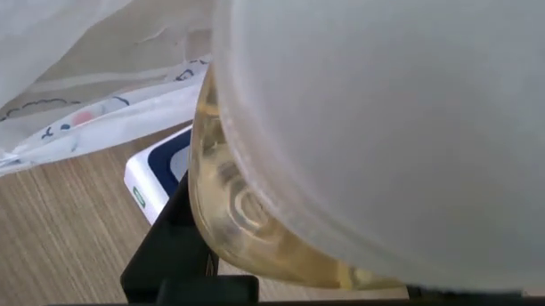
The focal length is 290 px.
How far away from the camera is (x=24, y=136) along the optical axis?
0.177m

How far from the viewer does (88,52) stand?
9.93 inches

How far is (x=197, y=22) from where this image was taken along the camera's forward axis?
0.286 meters

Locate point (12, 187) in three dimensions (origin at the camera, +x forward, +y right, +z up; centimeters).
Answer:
(21.5, -19.3, -2.5)

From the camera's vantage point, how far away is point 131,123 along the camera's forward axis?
21.1 cm

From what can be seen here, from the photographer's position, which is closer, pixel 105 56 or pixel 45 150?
pixel 45 150

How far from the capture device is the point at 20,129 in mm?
175

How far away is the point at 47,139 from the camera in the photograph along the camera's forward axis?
0.616 ft

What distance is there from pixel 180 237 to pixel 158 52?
0.240 meters

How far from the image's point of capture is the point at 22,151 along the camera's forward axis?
186mm

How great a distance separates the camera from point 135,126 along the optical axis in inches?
8.43

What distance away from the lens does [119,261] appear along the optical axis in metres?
0.223

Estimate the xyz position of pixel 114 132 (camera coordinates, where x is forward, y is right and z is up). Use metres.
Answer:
(0.209, -0.114, 0.015)

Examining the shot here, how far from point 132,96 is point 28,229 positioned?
12.3 centimetres

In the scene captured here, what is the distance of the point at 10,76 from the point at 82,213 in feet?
0.392

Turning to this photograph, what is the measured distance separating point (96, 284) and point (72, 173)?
8.8 centimetres

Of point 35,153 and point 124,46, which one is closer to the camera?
point 35,153

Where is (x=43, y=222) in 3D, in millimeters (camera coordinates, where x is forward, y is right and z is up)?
(215, -170, -52)

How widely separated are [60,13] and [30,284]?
19.7cm

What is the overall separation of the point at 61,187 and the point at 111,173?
3.6 cm
